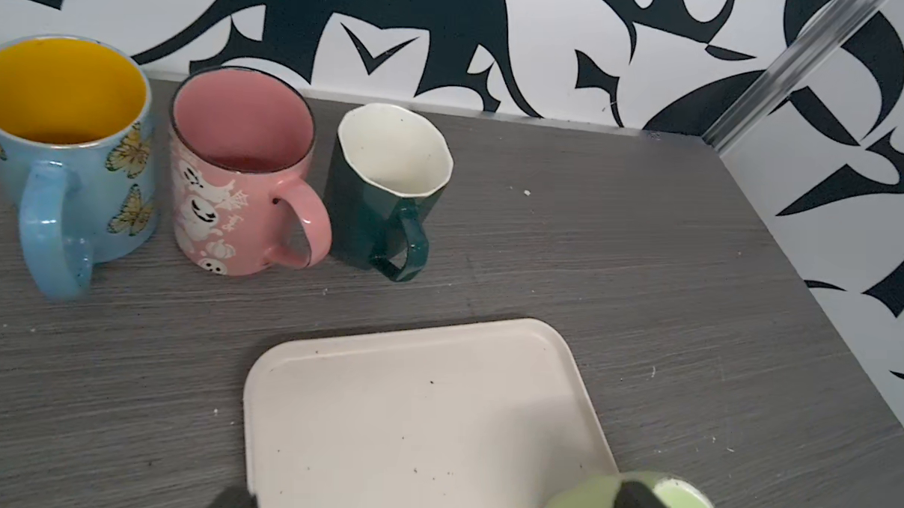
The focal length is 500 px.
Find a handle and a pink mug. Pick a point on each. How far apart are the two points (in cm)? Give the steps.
Handle: pixel (54, 252), depth ≈ 26.0 cm
Pink mug: pixel (243, 127), depth ≈ 34.6 cm
Offset across the image ≈ 10.2 cm
Depth offset = 34.6 - 26.0 = 8.6 cm
Total distance = √(offset across the image² + depth offset²) = √(10.2² + 8.6²) = 13.3 cm
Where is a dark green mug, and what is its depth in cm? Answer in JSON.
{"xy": [393, 143], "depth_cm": 38.9}
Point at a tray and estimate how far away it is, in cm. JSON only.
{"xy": [418, 436], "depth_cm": 36.1}
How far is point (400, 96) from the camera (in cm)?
59.7
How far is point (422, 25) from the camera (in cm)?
53.6
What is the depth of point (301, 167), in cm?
31.4
